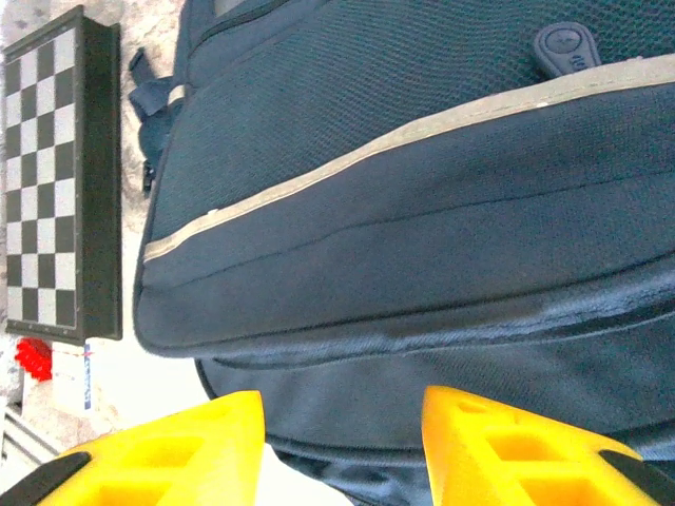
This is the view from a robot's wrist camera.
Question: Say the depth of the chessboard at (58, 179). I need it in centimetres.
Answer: 44.9

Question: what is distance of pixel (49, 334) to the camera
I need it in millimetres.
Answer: 459

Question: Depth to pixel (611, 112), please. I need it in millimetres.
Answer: 98

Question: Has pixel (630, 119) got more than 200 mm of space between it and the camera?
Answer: No

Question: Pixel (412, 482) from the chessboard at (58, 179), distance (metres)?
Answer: 0.471

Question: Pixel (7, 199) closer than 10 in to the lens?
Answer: No

